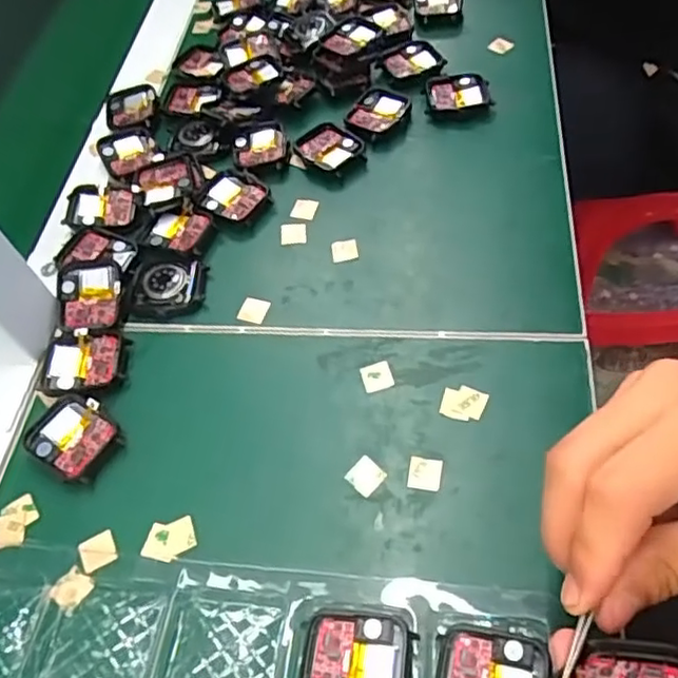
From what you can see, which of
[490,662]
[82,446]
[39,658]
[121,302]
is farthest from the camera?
[121,302]

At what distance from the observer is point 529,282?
38.1 cm

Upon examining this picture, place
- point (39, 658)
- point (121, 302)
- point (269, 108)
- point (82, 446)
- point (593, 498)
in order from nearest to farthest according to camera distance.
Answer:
point (593, 498) → point (39, 658) → point (82, 446) → point (121, 302) → point (269, 108)

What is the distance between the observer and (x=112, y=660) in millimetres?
296

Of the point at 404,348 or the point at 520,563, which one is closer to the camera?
the point at 520,563

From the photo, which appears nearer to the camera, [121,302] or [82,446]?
[82,446]

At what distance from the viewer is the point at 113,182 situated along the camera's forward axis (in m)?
0.447

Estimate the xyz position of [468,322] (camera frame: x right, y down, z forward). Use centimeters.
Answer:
(7.2, -1.0, 36.6)

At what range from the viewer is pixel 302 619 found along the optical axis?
0.946 ft

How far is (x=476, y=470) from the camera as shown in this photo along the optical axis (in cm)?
32.2

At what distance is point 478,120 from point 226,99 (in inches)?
7.18

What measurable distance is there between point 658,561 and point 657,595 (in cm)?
1.1

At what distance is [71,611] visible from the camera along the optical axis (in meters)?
0.312

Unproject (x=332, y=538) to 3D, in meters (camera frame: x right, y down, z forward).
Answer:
(-0.003, 0.092, 0.314)

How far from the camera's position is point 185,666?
11.48 inches

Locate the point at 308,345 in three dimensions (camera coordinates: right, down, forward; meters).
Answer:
(-0.017, 0.003, 0.373)

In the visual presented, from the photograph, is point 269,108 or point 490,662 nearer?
point 490,662

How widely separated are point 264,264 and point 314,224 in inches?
1.70

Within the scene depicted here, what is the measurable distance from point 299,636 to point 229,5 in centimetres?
48.6

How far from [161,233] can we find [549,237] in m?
0.244

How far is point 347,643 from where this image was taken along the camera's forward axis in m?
0.280

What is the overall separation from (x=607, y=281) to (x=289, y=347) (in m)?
1.095

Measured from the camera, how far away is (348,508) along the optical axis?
0.321 metres
